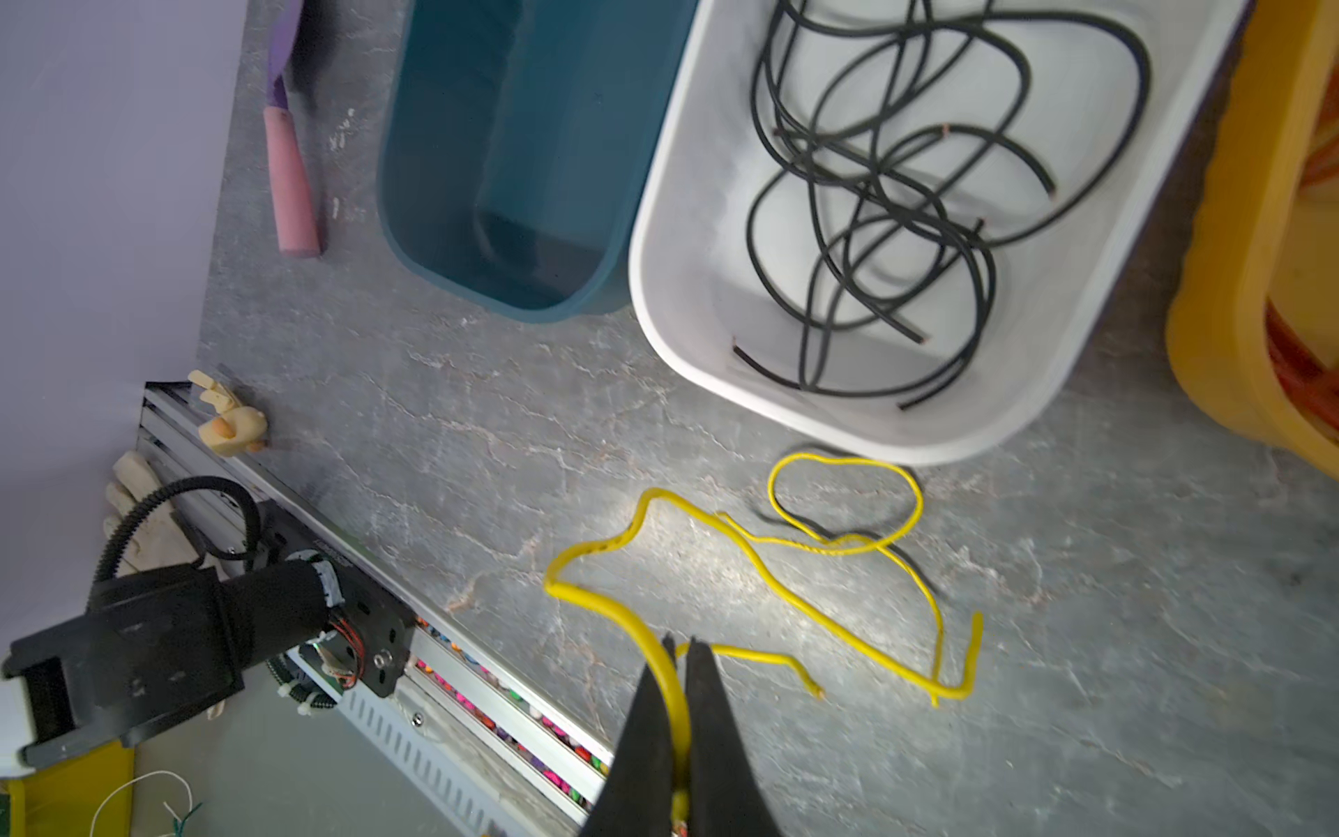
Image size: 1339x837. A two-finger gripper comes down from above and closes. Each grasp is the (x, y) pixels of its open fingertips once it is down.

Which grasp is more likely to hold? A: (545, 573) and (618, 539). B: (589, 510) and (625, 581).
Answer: A

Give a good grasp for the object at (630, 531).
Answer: [[565, 515], [598, 586]]

